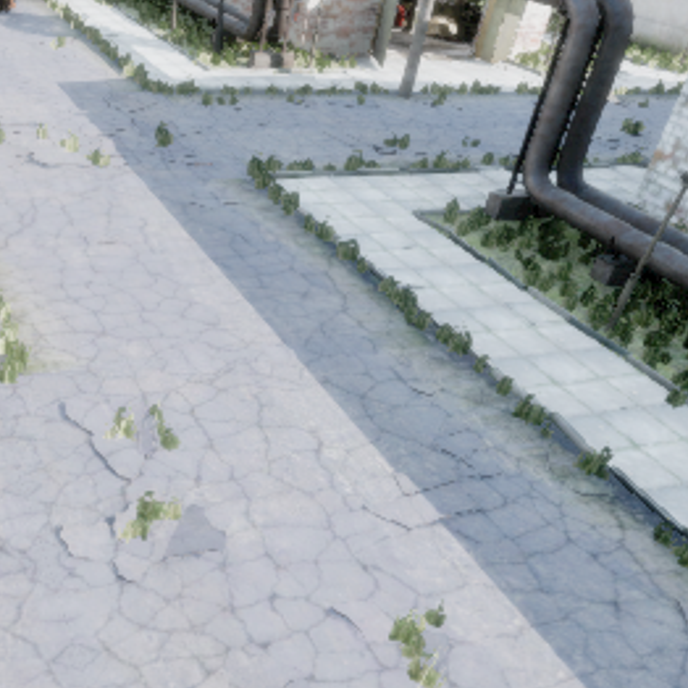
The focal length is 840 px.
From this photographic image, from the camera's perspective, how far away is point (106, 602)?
9.39 metres

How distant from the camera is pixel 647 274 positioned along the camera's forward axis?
21.8 metres

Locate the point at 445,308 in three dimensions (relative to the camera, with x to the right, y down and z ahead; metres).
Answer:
(1.89, -0.62, 18.75)

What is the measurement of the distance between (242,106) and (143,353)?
17745 mm

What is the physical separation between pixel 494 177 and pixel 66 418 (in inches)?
715

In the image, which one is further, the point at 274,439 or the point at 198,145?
the point at 198,145

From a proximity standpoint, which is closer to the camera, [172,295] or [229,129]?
[172,295]

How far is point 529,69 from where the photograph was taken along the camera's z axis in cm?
4341

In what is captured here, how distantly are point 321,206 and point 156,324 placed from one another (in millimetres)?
8383

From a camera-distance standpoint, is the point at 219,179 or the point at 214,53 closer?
the point at 219,179

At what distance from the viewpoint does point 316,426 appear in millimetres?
13773

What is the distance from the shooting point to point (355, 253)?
20000 millimetres

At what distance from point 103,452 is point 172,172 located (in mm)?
13273

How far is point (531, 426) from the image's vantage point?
1515cm

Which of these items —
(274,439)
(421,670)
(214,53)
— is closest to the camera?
(421,670)

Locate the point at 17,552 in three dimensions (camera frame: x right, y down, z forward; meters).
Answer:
(-4.09, 2.59, 9.74)

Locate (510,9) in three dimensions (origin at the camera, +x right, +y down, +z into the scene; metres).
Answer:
(6.47, -14.09, 41.81)

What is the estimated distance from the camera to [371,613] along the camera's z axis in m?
10.3

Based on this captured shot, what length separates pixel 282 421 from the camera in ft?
45.0

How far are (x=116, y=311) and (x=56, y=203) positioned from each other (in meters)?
5.69

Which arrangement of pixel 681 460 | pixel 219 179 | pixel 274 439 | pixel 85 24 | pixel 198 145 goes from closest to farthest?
1. pixel 274 439
2. pixel 681 460
3. pixel 219 179
4. pixel 198 145
5. pixel 85 24

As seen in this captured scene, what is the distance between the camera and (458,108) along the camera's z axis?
114 feet

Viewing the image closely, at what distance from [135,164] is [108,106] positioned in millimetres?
5625
